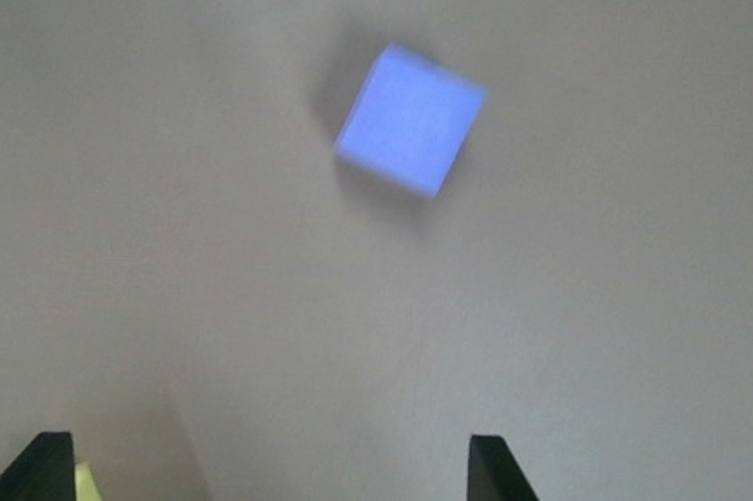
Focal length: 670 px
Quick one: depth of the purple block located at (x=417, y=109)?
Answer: ~14 inches
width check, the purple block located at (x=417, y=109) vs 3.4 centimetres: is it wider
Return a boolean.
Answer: true
